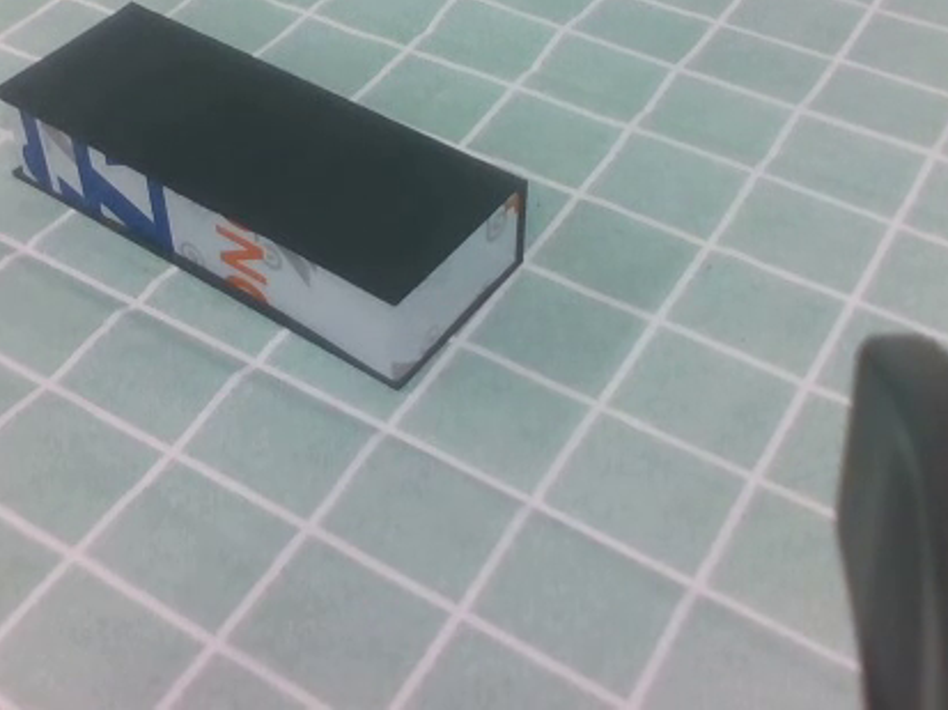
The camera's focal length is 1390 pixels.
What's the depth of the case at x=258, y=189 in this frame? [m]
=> Roughly 0.432 metres from the viewpoint.
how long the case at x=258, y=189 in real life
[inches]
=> 6.9 inches.
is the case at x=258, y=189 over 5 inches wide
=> No
